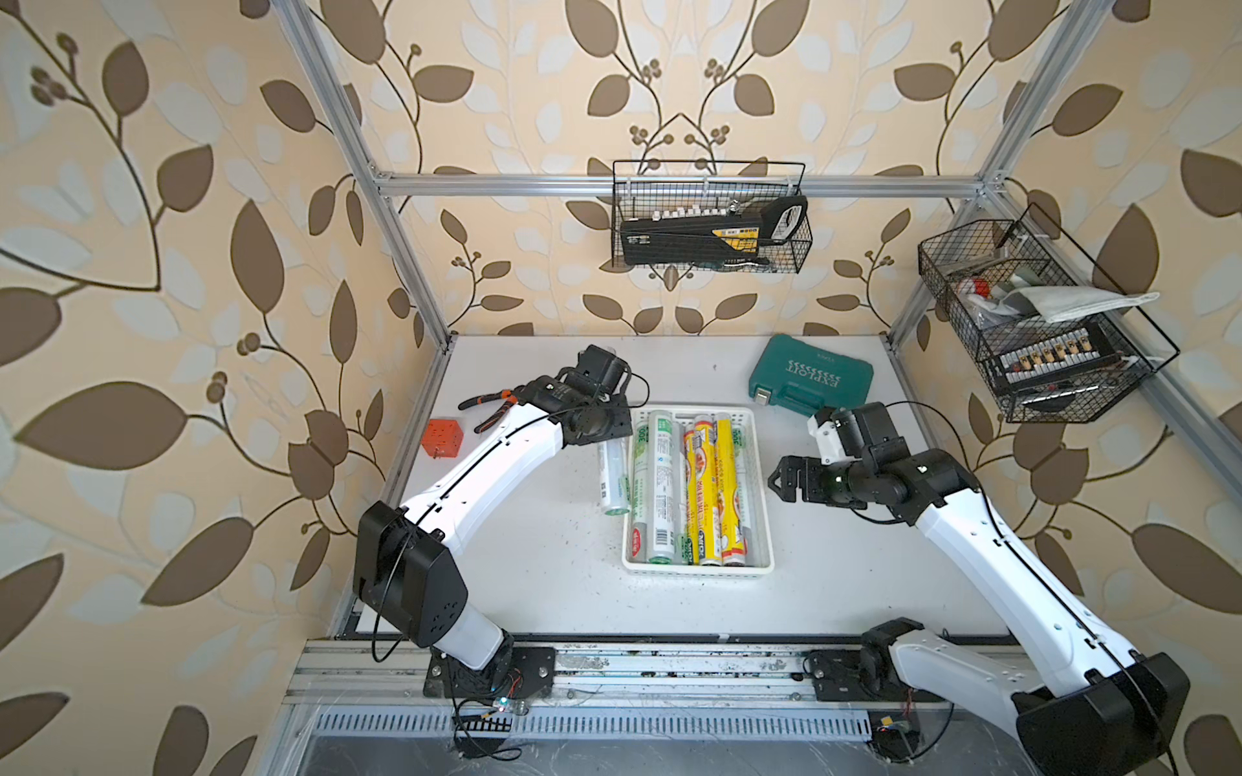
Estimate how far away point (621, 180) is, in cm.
91.0
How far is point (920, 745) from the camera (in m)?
0.698
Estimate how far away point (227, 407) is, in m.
0.629
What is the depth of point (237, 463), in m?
0.655
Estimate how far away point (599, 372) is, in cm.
62.4
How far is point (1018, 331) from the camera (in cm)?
71.5
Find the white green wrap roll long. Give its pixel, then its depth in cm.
(662, 522), 83.3 cm
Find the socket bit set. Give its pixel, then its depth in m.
(1076, 350), 0.668 m
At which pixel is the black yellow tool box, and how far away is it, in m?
(739, 230), 0.822 m
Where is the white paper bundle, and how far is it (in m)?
(1056, 304), 0.644 m
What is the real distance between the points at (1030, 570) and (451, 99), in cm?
104.2
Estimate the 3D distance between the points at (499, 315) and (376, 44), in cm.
57.9
